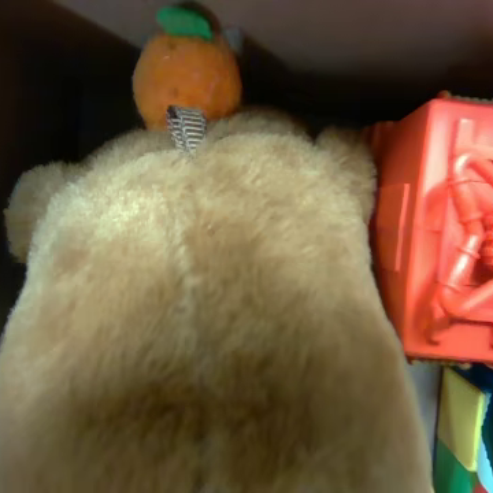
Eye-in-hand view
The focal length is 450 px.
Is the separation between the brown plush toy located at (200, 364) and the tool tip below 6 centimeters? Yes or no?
Yes

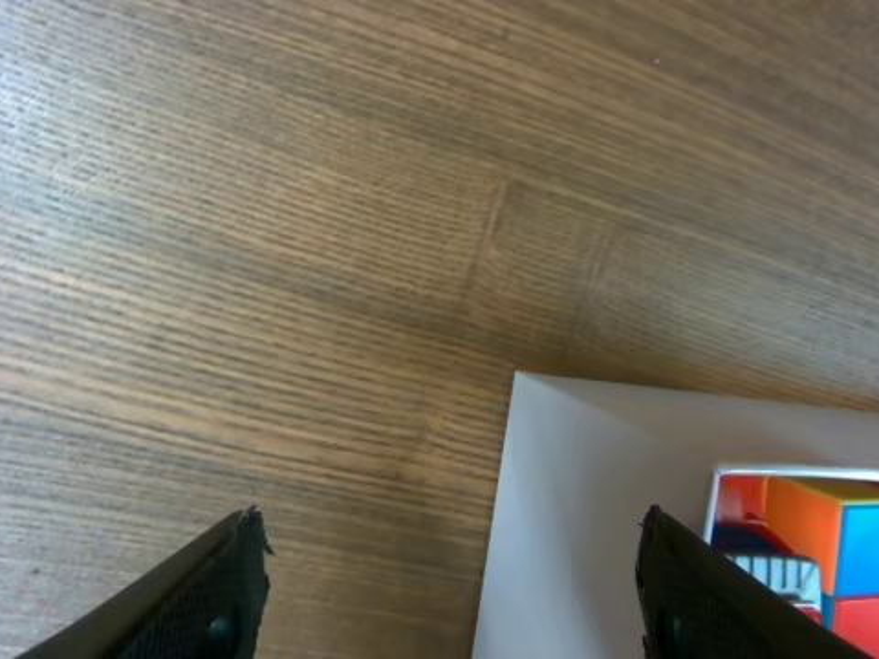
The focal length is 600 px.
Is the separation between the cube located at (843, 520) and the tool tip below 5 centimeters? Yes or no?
No

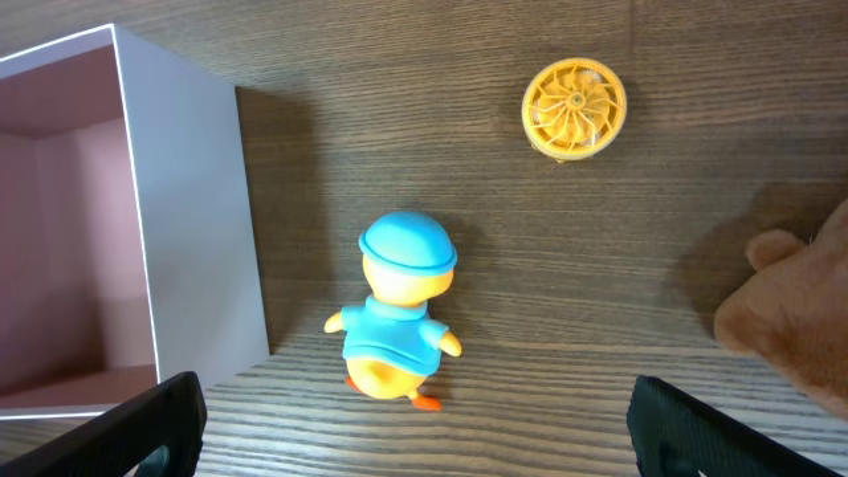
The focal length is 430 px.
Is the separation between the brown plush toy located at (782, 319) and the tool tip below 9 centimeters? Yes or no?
No

